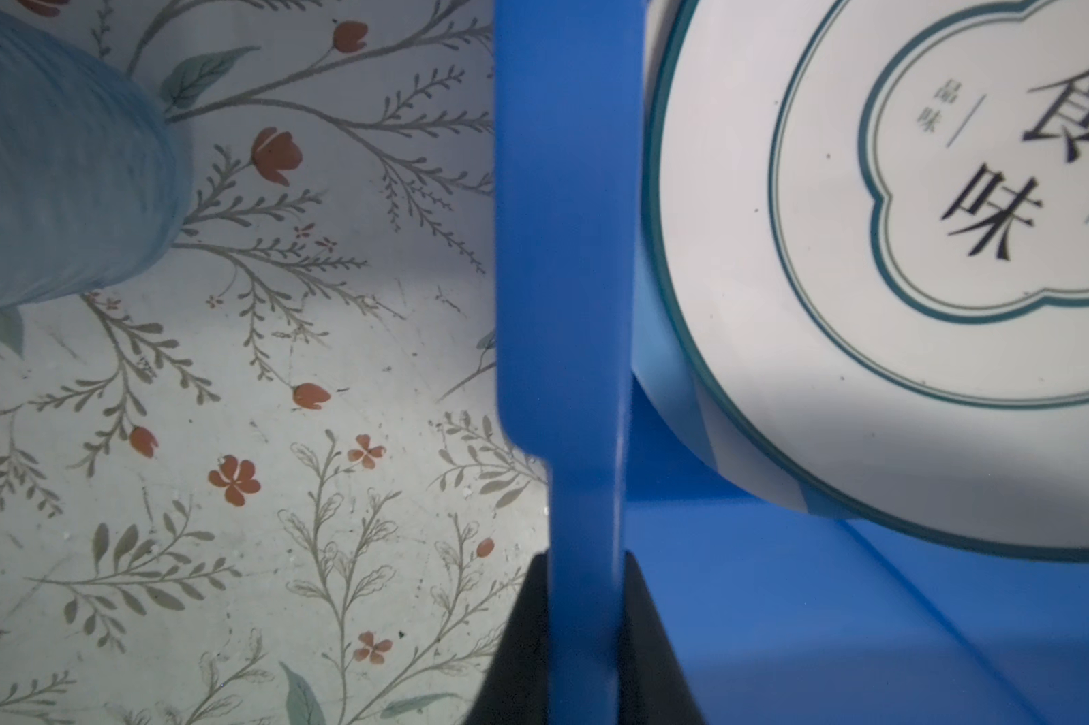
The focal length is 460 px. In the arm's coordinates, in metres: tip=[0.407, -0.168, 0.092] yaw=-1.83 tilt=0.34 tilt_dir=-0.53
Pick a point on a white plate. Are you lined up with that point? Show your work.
White plate: at (940, 201)
Where the gripper would land: (576, 582)
Offset right in the picture ≈ 0.107 m
Offset up in the picture ≈ 0.076 m
Picture right, in the arm's axes = (cos(yaw), sin(yaw)) = (cos(-1.83), sin(-1.83)) = (-0.256, -0.967)
Picture up, in the arm's axes = (-sin(yaw), cos(yaw)) = (0.967, -0.256)
Move = offset right × picture right + offset up × picture up = 0.107 × (-0.256, -0.967) + 0.076 × (0.967, -0.256) = (0.046, -0.123) m
New position = tip + move = (0.407, -0.168) + (0.046, -0.123) = (0.453, -0.291) m
Distance to move = √(0.046² + (-0.123)²) = 0.131 m
Lined up (within 0.02 m)? 0.131 ≥ 0.02, so no
